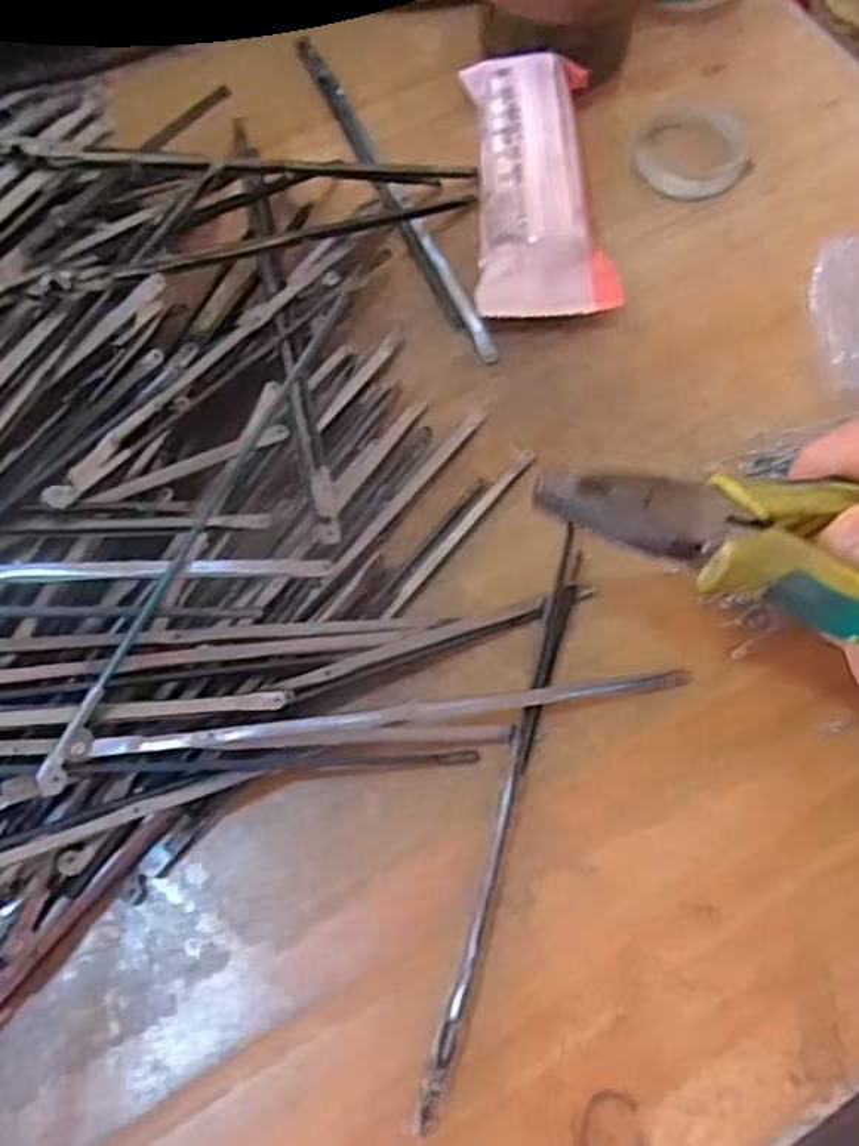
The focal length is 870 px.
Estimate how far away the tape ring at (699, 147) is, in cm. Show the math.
Edge pixels: (632, 153), (751, 153)
Physical size ~ 5.0 cm
Size in the image = 751 - 632 = 119 px
Distance = focal length * physical size / size in the image = 870 * 5.0 / 119 = 36.6 cm
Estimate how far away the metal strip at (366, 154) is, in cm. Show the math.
Edge pixels: (297, 40), (494, 363)
Physical size ~ 15.5 cm
Size in the image = sqrt((494 - 297)**2 + (363 - 40)**2) = 378 px
Distance = focal length * physical size / size in the image = 870 * 15.5 / 378 = 35.7 cm
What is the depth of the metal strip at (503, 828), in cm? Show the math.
Edge pixels: (576, 540), (422, 1132)
Physical size ~ 17.9 cm
Size in the image = sqrt((576 - 422)**2 + (1132 - 540)**2) = 612 px
Distance = focal length * physical size / size in the image = 870 * 17.9 / 612 = 25.4 cm
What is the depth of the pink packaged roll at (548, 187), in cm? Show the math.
Edge pixels: (511, 57), (551, 318)
Physical size ~ 10.4 cm
Size in the image = sqrt((551 - 511)**2 + (318 - 57)**2) = 264 px
Distance = focal length * physical size / size in the image = 870 * 10.4 / 264 = 34.3 cm
